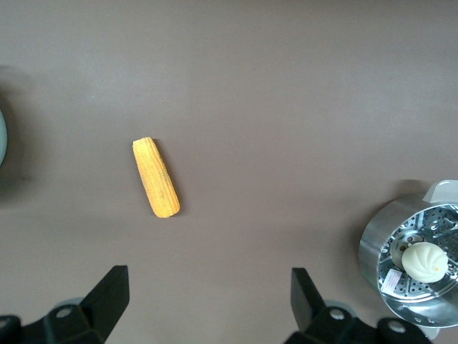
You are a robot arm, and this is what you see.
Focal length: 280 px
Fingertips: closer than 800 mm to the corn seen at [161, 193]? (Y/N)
Y.
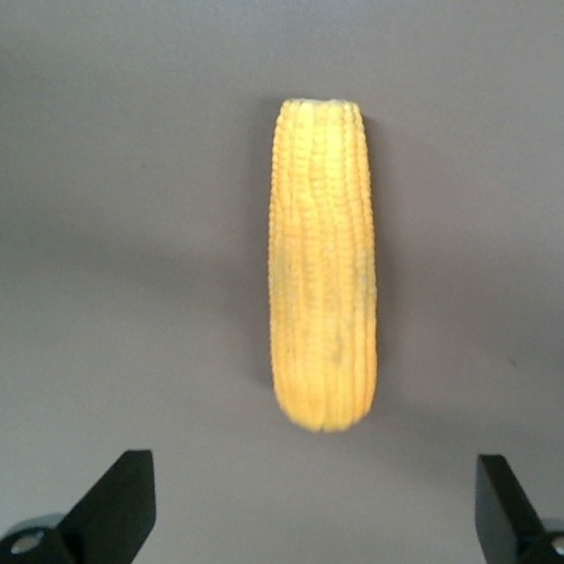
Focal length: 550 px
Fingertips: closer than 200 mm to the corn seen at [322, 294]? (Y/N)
Y.
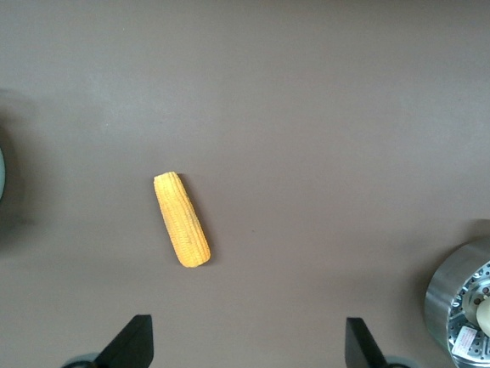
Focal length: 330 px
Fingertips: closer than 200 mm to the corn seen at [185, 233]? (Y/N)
N.
